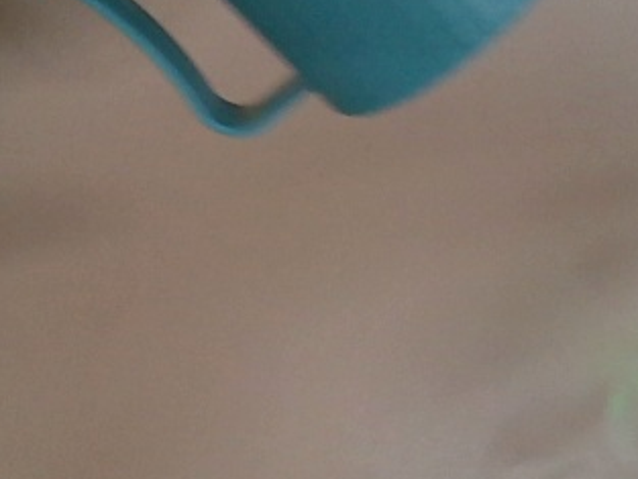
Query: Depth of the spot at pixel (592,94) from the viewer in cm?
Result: 70.6
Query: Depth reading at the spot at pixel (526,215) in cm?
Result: 71.0
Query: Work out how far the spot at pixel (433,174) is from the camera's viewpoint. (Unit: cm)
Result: 61.1
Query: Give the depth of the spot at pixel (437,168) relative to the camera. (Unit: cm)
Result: 61.0
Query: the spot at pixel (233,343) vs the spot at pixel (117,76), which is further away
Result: spot at pixel (233,343)
